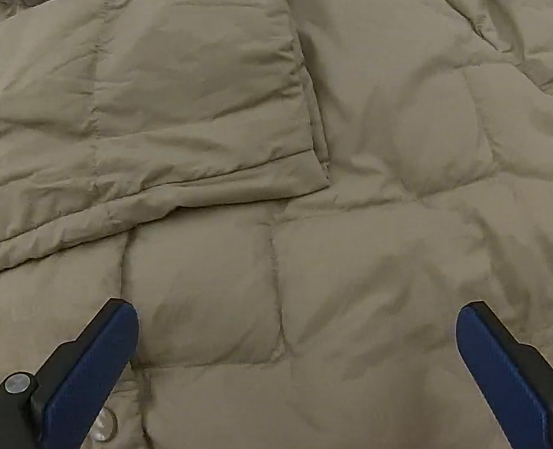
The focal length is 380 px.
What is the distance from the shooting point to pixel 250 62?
0.17m

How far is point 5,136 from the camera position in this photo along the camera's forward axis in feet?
0.53

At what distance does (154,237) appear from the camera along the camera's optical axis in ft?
0.52

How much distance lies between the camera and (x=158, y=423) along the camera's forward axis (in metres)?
0.14

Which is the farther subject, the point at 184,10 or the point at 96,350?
the point at 184,10

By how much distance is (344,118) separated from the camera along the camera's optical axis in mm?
177

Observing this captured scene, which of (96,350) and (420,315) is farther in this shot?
(420,315)

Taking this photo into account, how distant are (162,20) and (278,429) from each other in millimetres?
198

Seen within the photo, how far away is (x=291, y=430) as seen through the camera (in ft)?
0.43

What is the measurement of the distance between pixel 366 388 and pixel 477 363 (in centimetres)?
5.5

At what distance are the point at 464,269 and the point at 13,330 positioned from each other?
0.20 meters

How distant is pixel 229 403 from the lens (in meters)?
0.14

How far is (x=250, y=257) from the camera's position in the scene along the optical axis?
0.512 ft

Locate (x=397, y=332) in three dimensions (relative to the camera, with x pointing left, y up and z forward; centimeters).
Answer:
(-4.7, -4.3, 14.1)

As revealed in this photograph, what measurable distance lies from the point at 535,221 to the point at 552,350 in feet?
0.20

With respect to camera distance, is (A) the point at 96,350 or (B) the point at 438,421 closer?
(A) the point at 96,350

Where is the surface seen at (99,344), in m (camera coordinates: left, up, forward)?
(0.046, -0.032, 0.089)

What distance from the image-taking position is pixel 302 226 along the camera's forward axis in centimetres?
16.1

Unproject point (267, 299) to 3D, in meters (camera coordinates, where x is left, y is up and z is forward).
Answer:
(0.004, -0.030, 0.149)

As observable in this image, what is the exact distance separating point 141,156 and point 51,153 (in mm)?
50

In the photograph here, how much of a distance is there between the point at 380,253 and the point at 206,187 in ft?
0.25
